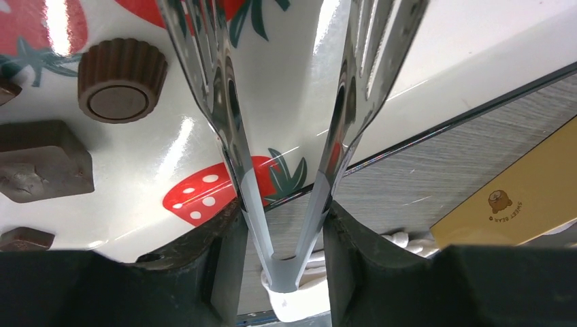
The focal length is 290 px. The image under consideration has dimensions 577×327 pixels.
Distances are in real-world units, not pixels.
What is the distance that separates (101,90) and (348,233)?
81 mm

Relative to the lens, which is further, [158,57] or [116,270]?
[158,57]

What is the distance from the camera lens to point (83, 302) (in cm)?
3.3

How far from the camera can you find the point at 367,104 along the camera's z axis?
8.4cm

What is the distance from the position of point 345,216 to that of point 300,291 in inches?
8.36

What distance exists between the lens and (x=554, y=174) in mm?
196

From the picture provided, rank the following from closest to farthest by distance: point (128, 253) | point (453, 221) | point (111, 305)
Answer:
point (111, 305), point (128, 253), point (453, 221)

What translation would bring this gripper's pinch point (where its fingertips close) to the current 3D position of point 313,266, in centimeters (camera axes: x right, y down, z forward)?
(2.7, 8.2, 14.3)

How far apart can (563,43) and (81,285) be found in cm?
16.0

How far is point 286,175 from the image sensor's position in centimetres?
15.1

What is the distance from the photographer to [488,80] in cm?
11.8

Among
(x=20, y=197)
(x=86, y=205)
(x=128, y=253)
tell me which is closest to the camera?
(x=20, y=197)

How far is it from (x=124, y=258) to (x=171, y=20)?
17.0 cm

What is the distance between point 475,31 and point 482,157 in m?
0.13

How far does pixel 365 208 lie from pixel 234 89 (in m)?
0.17

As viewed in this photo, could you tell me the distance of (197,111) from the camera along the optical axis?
0.11 metres

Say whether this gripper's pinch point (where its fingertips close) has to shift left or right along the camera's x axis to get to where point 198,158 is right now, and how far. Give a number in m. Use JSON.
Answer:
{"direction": "left", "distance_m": 0.038}

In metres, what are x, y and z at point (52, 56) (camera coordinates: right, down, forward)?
(-0.067, -0.031, 0.082)

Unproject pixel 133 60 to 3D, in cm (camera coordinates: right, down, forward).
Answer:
(-4.3, -2.9, 8.1)

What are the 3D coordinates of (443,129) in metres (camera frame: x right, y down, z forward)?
(0.070, -0.016, 0.132)

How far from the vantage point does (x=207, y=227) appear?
0.324ft

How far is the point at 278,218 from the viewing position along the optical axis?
8.30 inches

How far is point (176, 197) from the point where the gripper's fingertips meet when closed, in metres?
0.06

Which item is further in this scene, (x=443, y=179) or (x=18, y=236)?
(x=443, y=179)

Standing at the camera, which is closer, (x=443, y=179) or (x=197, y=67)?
(x=197, y=67)

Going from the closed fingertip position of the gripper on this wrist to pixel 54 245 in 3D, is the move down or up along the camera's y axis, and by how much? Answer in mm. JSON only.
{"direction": "down", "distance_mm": 28}

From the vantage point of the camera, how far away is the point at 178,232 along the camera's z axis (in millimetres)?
173
